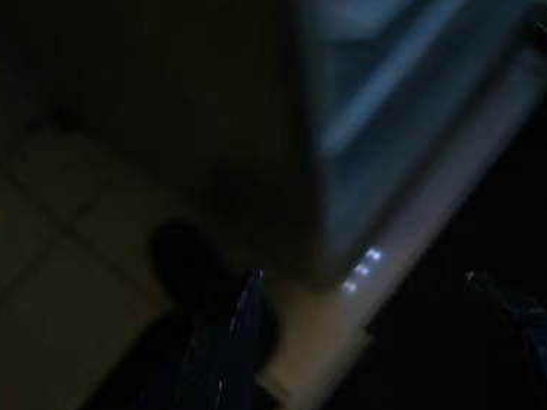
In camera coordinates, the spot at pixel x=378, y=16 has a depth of 55 cm.
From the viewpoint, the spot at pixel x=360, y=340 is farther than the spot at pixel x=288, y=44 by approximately 46 cm.
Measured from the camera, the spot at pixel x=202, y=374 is 8 cm away.
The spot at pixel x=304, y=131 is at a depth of 39 cm.
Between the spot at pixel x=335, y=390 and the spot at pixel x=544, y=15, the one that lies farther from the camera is the spot at pixel x=544, y=15.
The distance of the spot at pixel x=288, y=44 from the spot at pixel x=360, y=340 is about 54 cm.
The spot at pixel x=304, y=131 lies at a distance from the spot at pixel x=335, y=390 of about 46 cm.
